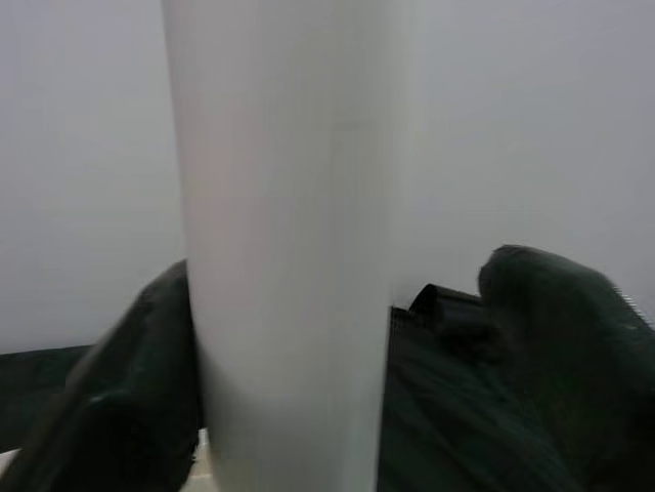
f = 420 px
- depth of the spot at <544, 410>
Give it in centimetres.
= 7.3
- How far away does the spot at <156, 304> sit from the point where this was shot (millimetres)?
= 68
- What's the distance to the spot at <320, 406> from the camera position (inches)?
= 2.7
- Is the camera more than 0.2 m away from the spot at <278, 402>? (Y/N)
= N.
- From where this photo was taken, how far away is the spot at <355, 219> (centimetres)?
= 6.3
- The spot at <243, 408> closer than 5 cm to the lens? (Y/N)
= N.
